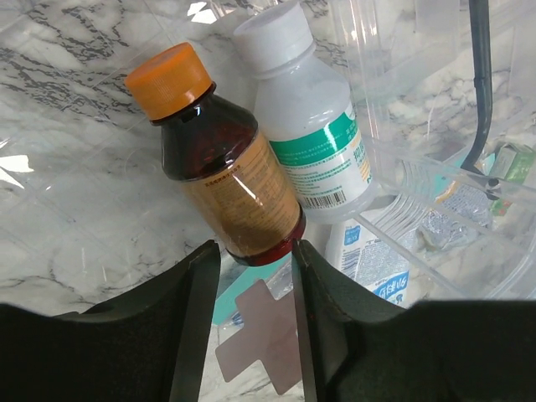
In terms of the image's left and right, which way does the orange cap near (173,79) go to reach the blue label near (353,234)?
right
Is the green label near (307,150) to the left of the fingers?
no
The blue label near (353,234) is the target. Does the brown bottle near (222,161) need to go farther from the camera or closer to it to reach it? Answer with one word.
farther
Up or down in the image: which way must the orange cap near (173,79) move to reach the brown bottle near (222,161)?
down
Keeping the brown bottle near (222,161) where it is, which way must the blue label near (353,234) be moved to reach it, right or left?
left
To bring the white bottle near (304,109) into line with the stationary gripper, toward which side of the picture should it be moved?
left
